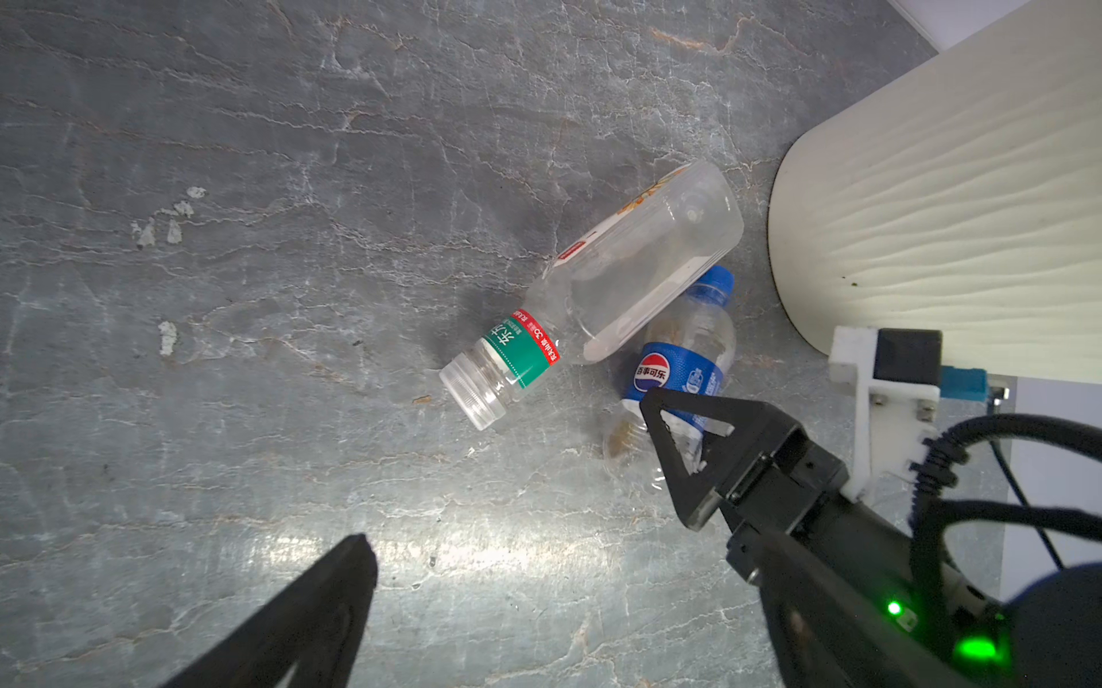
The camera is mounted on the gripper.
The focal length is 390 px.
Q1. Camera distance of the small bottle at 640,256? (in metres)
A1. Depth: 0.227 metres.

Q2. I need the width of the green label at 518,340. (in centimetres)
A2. I'd say 3.4 centimetres.

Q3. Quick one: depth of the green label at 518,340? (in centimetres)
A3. I'd estimate 21.0 centimetres.

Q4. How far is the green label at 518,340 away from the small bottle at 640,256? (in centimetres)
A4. It's about 8.5 centimetres.

